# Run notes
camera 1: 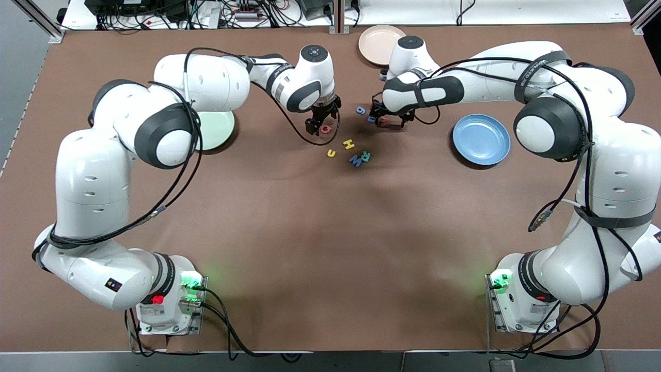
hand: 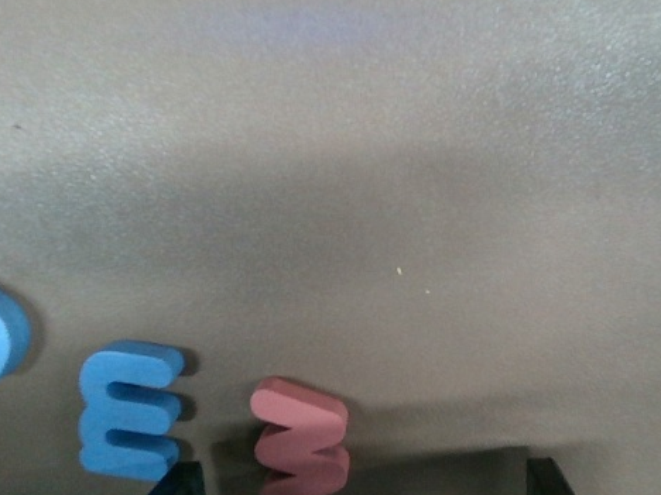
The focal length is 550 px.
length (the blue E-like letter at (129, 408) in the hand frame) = 3.8 centimeters
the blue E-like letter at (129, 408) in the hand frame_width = 2.5 centimeters
